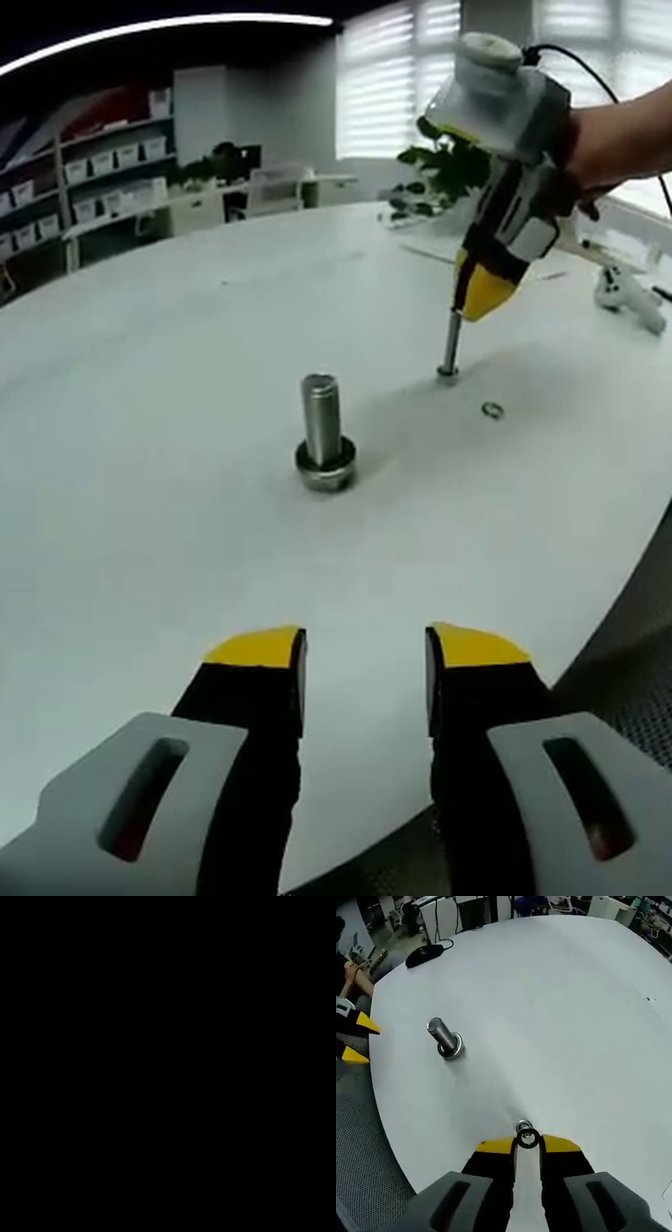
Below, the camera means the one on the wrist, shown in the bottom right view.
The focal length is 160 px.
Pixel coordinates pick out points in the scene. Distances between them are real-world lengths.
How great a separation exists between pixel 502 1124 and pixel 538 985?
0.23 metres

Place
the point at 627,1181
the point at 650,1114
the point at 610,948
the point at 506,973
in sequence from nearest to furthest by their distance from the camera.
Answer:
the point at 627,1181, the point at 650,1114, the point at 506,973, the point at 610,948

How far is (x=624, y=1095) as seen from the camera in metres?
0.18

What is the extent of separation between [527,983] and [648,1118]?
0.30 metres

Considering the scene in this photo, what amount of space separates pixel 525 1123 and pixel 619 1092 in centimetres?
14.0

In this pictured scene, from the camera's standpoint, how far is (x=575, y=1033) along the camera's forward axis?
213mm

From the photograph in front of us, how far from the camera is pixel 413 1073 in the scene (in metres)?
0.21

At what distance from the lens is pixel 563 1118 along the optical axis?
0.18 meters

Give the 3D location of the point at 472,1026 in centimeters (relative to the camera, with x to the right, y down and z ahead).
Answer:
(-4.7, -5.5, 22.9)

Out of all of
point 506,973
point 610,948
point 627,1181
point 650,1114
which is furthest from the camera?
point 610,948

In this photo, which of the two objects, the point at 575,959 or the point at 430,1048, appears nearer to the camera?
the point at 430,1048

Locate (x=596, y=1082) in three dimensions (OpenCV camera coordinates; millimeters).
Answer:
(123, 25, 187)

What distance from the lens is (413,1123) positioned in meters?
0.19

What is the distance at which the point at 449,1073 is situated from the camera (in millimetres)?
208

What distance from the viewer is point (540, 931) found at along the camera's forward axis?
0.34 meters

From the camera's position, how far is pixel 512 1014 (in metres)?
0.23

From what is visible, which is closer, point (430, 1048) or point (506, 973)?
point (430, 1048)

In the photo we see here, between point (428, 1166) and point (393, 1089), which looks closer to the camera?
point (428, 1166)

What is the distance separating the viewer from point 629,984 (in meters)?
0.25

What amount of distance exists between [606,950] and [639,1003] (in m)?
0.22

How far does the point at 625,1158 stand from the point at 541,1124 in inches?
5.60

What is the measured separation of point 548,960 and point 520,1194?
41.2cm

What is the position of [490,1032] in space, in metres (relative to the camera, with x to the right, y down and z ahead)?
(-0.019, -0.046, 0.224)
